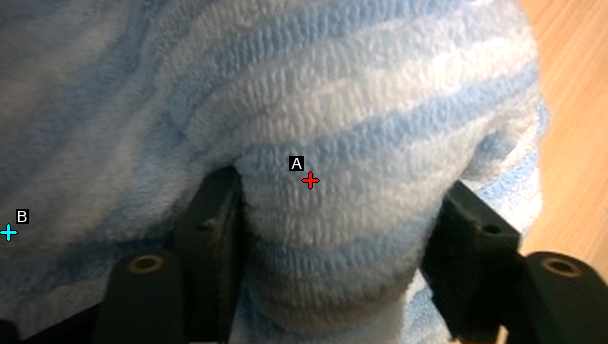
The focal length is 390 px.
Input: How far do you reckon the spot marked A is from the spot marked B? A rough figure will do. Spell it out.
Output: seven centimetres
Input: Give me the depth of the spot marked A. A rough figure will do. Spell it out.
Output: seven centimetres
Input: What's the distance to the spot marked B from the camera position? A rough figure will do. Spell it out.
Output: eight centimetres
